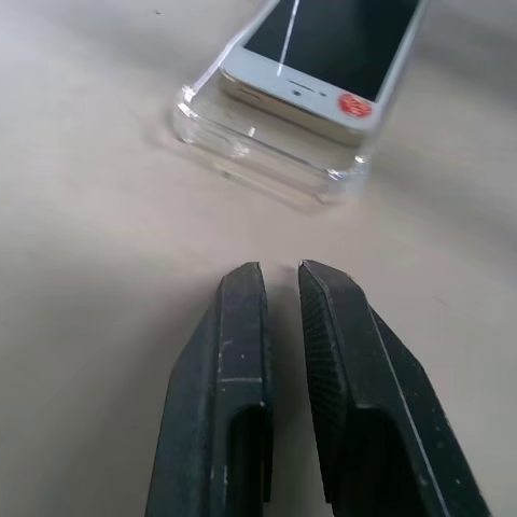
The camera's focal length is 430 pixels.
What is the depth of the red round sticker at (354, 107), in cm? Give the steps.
Physical span ≈ 1.0 cm
Opposite edges: (338, 99), (369, 114)
Span in the image = √((369 − 338)² + (114 − 99)²) = 34 px
Depth = focal length × physical span ÷ span in the image = 430 × 1.0 ÷ 34 = 12.6 cm
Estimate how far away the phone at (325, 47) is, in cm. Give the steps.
Physical span ≈ 5.2 cm
Opposite edges: (255, 18), (397, 77)
Span in the image = √((397 − 255)² + (77 − 18)²) = 154 px
Depth = focal length × physical span ÷ span in the image = 430 × 5.2 ÷ 154 = 14.5 cm
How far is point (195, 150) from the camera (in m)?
0.12
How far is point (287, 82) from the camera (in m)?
0.13
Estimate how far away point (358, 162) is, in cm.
12.4
